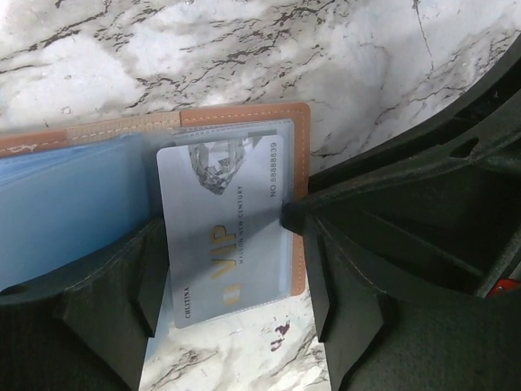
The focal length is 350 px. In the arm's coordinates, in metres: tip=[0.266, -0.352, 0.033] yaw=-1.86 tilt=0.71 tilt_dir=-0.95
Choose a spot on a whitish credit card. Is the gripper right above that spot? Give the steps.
Whitish credit card: at (223, 186)
Where the gripper would land: (231, 219)
Offset right in the picture ≈ -0.003 m
Offset up in the picture ≈ 0.016 m
Picture right, in the arm's axes = (cos(yaw), sin(yaw)) = (cos(-1.86), sin(-1.86)) = (-0.285, -0.958)
Picture up, in the arm's axes = (-sin(yaw), cos(yaw)) = (0.958, -0.285)
Move = offset right * picture right + offset up * picture up = -0.003 * (-0.285, -0.958) + 0.016 * (0.958, -0.285) = (0.016, -0.002) m
Goal = tip + move = (0.266, -0.352) + (0.016, -0.002) = (0.282, -0.354) m
Distance to move = sqrt(0.016^2 + (-0.002)^2) = 0.016 m
Lined up (within 0.02 m)? 0.016 < 0.02, so yes
